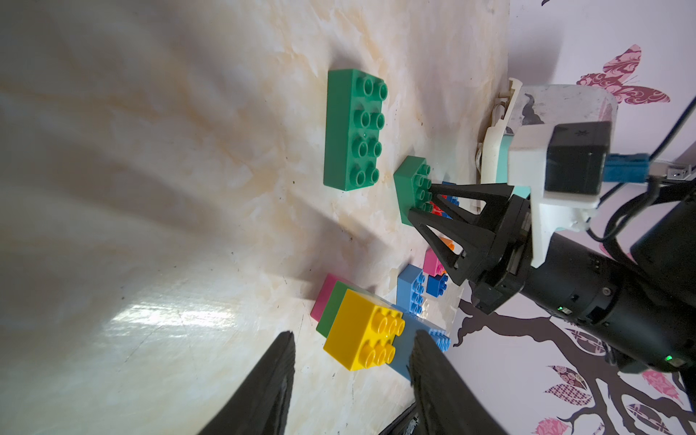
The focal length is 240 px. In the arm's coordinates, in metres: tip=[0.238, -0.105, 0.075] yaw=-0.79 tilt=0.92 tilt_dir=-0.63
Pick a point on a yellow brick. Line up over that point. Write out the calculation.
Yellow brick: pixel (368, 323)
Going straight down, the gripper lands at: (258, 284)
Offset right in the image: about 0.024 m
Offset up in the image: about -0.011 m
Image right, in the arm's axes = (cos(yaw), sin(yaw)) = (cos(-0.79), sin(-0.79)) = (0.704, -0.710)
Image up, in the arm's axes = (-sin(yaw), cos(yaw)) = (0.710, 0.704)
Move = offset right * image right + offset up * image up = 0.024 * (0.704, -0.710) + (-0.011) * (0.710, 0.704) = (0.009, -0.025) m
Goal = tip + move = (0.238, -0.105) + (0.009, -0.025) = (0.247, -0.130) m
Length of the move = sqrt(0.009^2 + (-0.025)^2) = 0.027 m
Lined up already (within 0.02 m)? 0.027 >= 0.02, so no
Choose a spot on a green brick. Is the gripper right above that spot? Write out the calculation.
Green brick: pixel (356, 94)
Going straight down, the gripper lands at: (258, 284)
Offset right in the image: about 0.060 m
Offset up in the image: about 0.091 m
Image right, in the arm's axes = (cos(yaw), sin(yaw)) = (cos(-0.79), sin(-0.79)) = (0.704, -0.710)
Image up, in the arm's axes = (-sin(yaw), cos(yaw)) = (0.710, 0.704)
Move = offset right * image right + offset up * image up = 0.060 * (0.704, -0.710) + 0.091 * (0.710, 0.704) = (0.107, 0.021) m
Goal = tip + move = (0.238, -0.105) + (0.107, 0.021) = (0.345, -0.084) m
Length of the move = sqrt(0.107^2 + 0.021^2) = 0.109 m
Lined up (within 0.02 m)? 0.109 >= 0.02, so no
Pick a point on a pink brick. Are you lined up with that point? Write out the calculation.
Pink brick: pixel (433, 268)
Going straight down, the gripper lands at: (258, 284)
Offset right in the image: about 0.254 m
Offset up in the image: about -0.111 m, after correcting for the viewing angle (in raw pixels, the point is above the landing spot)
Image right, in the arm's axes = (cos(yaw), sin(yaw)) = (cos(-0.79), sin(-0.79)) = (0.704, -0.710)
Image up, in the arm's axes = (-sin(yaw), cos(yaw)) = (0.710, 0.704)
Move = offset right * image right + offset up * image up = 0.254 * (0.704, -0.710) + (-0.111) * (0.710, 0.704) = (0.100, -0.258) m
Goal = tip + move = (0.238, -0.105) + (0.100, -0.258) = (0.338, -0.363) m
Length of the move = sqrt(0.100^2 + (-0.258)^2) = 0.277 m
Lined up (within 0.02 m)? 0.277 >= 0.02, so no
